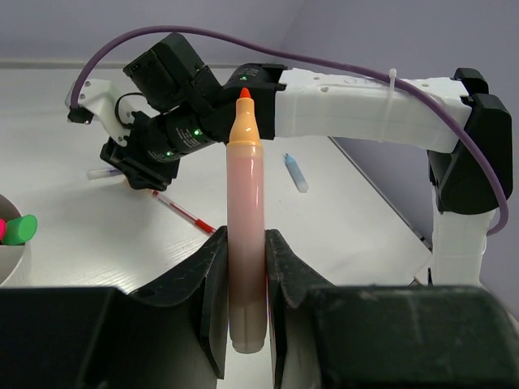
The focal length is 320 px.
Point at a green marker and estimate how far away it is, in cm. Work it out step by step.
Pixel: (22, 228)
Edges: (15, 218), (23, 242)
Apparent size = sqrt((23 - 15)^2 + (242 - 218)^2) = 25 px
Actual size ≈ 2.5 cm
Depth = focal length * actual size / apparent size = 320 * 2.5 / 25 = 32.0 cm
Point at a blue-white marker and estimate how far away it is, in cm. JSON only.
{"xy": [293, 166], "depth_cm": 70.4}
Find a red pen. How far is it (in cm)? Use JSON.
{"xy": [199, 224], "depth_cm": 50.8}
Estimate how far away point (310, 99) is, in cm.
30.5
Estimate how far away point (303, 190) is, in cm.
67.9
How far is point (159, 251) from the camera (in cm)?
45.7
